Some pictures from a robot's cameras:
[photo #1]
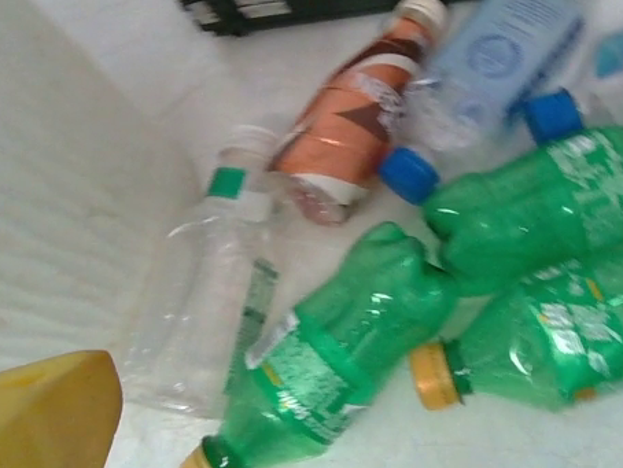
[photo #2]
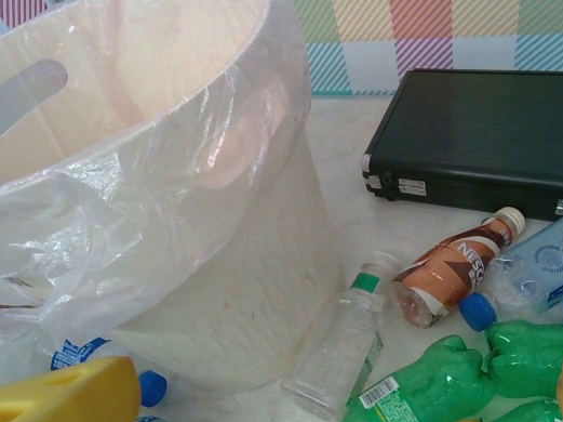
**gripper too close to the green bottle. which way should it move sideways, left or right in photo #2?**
left

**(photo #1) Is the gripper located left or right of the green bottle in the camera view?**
left

